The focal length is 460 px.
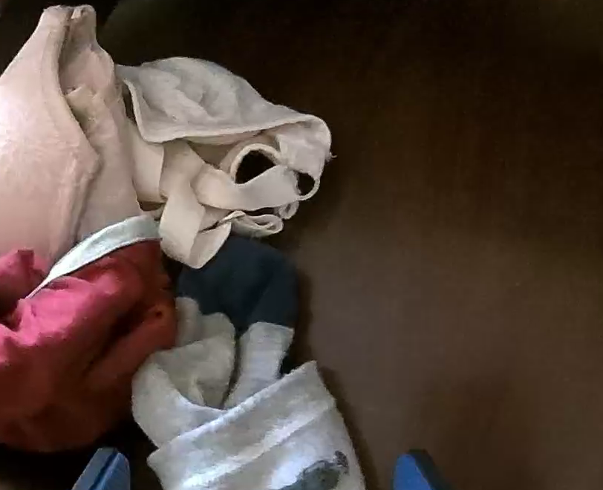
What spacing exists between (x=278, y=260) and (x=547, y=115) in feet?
0.396

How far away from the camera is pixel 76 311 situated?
12.1 cm

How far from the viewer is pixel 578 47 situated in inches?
6.27

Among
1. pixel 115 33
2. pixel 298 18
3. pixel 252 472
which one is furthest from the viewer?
pixel 115 33

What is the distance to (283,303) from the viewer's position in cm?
16.3

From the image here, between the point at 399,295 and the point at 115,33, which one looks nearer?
the point at 399,295

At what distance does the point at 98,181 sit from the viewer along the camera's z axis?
0.517 ft

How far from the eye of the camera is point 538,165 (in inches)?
5.94

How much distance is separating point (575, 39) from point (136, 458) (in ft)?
0.858

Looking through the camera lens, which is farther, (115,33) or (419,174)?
(115,33)

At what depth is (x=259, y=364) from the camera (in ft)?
0.498

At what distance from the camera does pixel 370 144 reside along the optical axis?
17.6 centimetres

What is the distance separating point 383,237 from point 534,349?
65mm

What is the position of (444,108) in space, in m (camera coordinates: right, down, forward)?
(0.057, -0.056, 0.171)

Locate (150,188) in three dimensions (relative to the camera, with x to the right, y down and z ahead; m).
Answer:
(-0.056, -0.023, 0.167)

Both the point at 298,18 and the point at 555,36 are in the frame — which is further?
the point at 298,18

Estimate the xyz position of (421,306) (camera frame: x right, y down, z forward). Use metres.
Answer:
(0.040, 0.019, 0.149)

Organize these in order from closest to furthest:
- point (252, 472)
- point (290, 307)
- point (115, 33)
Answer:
point (252, 472), point (290, 307), point (115, 33)

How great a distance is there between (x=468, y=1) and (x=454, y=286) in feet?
0.454

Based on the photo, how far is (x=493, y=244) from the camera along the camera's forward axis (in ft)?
0.485

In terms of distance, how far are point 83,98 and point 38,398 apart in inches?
4.38

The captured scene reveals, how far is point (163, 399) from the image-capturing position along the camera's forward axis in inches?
5.50

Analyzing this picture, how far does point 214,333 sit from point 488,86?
0.477 ft
